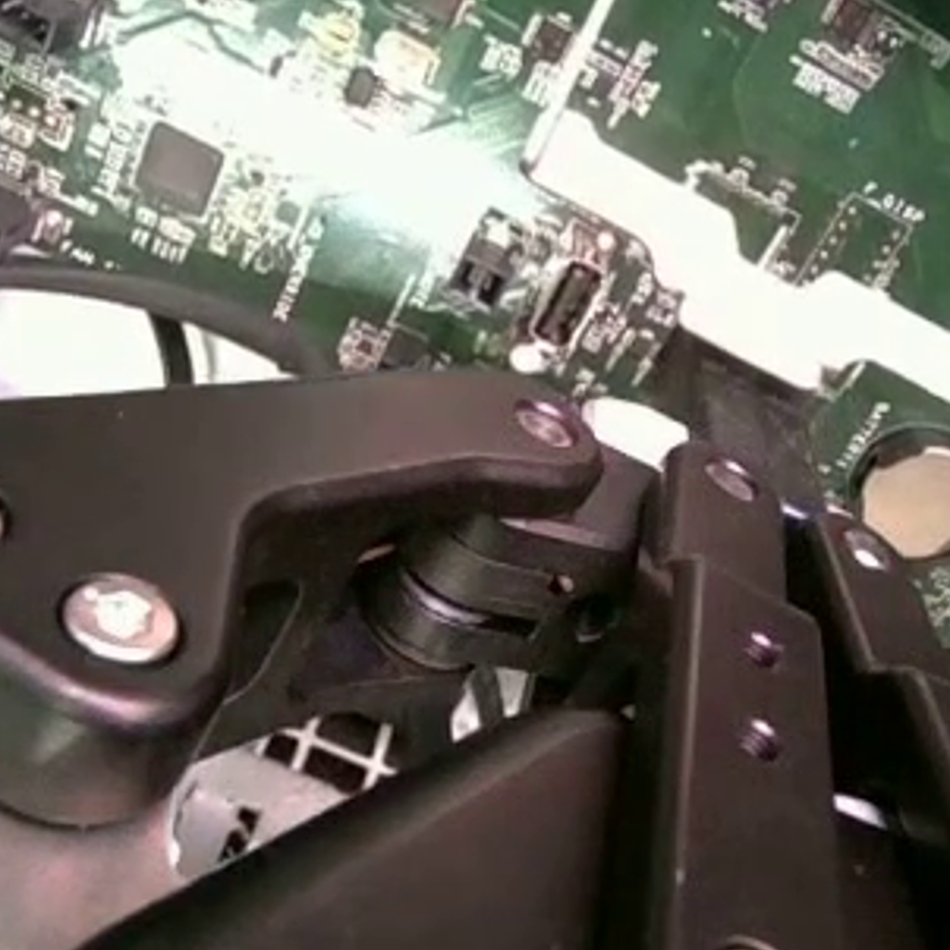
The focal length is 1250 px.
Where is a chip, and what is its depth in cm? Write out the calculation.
Location: (174, 168)
Endpoints: (142, 155), (212, 190)
Span in pixels = √((212 − 142)² + (190 − 155)²) = 78 px
Physical span ≈ 1.1 cm
Distance from the camera = focal length × physical span ÷ span in pixels = 1250 × 1.1 ÷ 78 = 17.6 cm
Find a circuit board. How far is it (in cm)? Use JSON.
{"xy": [306, 95], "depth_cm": 17.5}
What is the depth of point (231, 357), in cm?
20.9
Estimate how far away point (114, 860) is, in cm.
6.9
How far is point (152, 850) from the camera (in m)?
0.071
